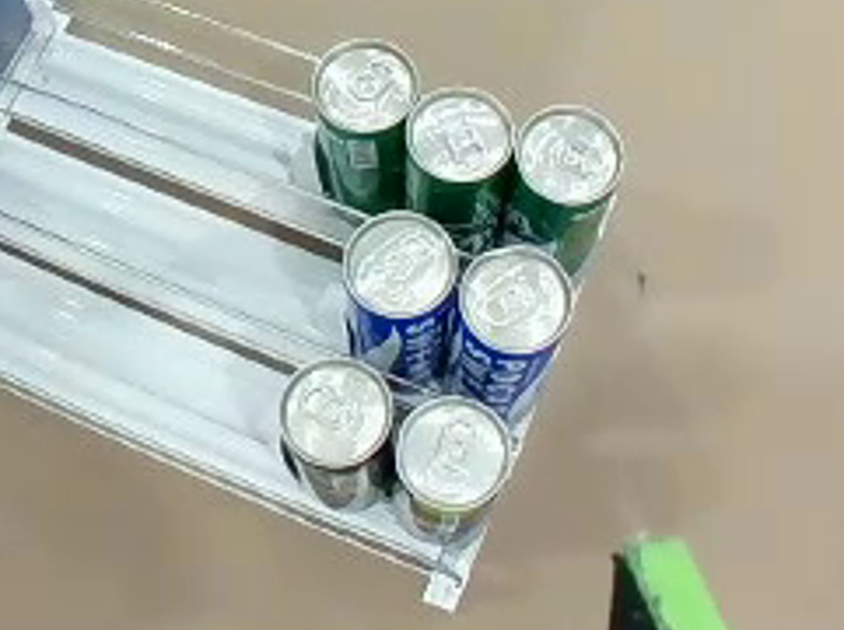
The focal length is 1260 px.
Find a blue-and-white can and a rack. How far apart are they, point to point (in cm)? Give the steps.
Blue-and-white can: at (400, 260), depth ≈ 56.9 cm
Rack: at (120, 257), depth ≈ 72.7 cm
Offset across the image ≈ 14.7 cm
Depth offset = 72.7 - 56.9 = 15.8 cm
Total distance = √(offset across the image² + depth offset²) = √(14.7² + 15.8²) = 21.6 cm
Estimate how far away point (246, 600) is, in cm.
64.6
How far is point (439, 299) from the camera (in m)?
0.559
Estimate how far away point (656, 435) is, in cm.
66.5
